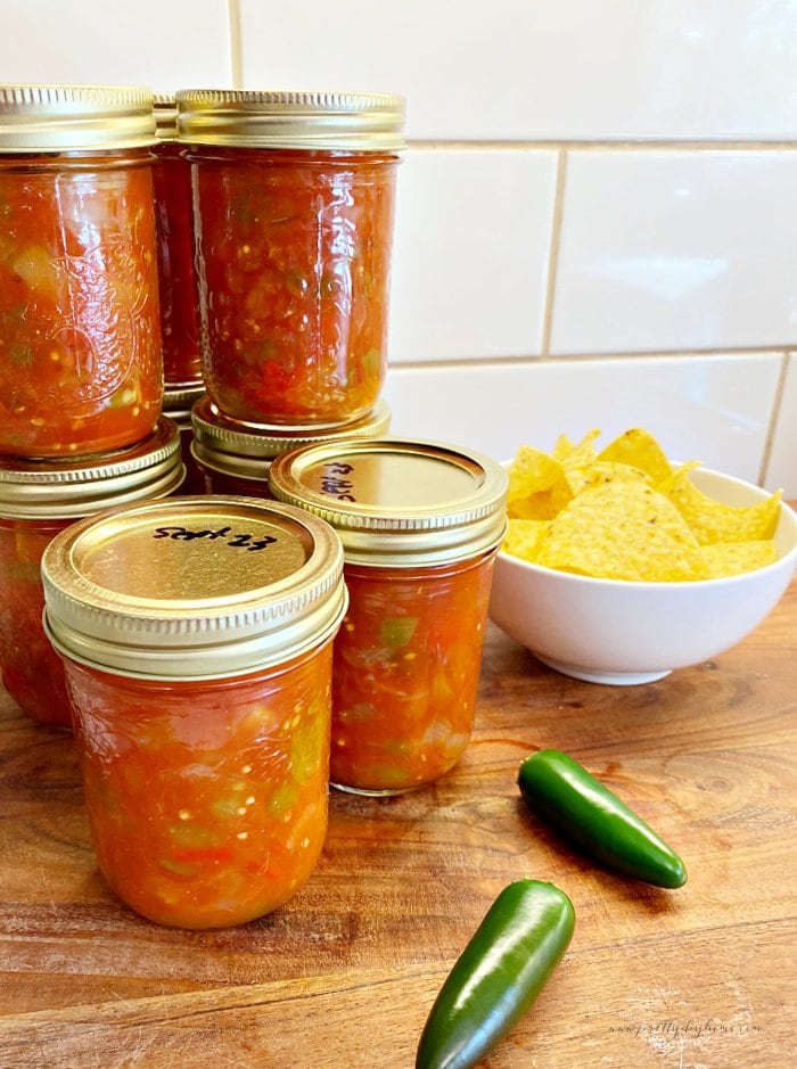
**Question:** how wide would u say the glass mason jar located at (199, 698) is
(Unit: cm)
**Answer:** around 6.5 cm

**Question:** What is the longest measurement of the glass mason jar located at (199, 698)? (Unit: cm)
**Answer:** around 10.9 cm

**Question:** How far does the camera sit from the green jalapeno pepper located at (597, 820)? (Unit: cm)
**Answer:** around 41.5 cm

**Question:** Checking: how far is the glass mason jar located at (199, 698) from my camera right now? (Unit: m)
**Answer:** around 0.361 m

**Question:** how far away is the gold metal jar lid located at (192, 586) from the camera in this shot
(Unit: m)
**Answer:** around 0.372 m

